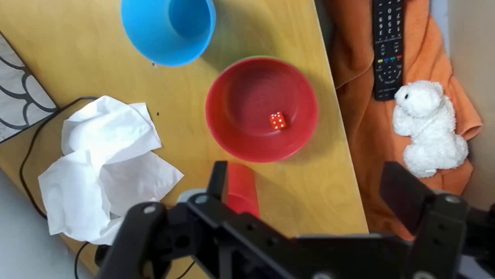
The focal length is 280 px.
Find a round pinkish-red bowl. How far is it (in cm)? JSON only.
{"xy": [263, 89], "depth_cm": 33.8}
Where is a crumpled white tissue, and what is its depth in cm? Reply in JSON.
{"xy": [87, 171], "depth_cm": 33.6}
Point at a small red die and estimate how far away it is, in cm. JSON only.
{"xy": [277, 121], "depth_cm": 34.0}
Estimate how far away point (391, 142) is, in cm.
55.6
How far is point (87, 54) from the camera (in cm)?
33.7
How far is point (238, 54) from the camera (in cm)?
32.8
